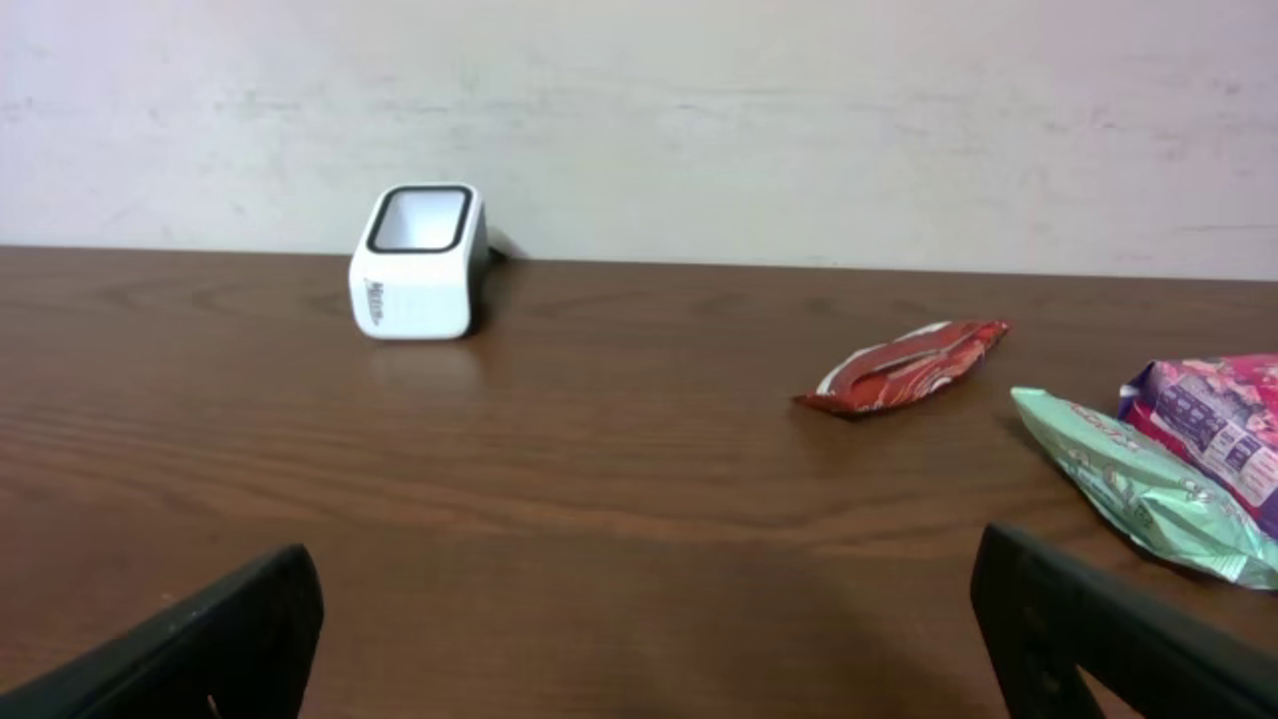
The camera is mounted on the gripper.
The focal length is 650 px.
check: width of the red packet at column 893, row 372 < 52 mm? Yes
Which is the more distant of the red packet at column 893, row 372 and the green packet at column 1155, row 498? The red packet
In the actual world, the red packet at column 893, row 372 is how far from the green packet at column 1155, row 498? 14.9 cm
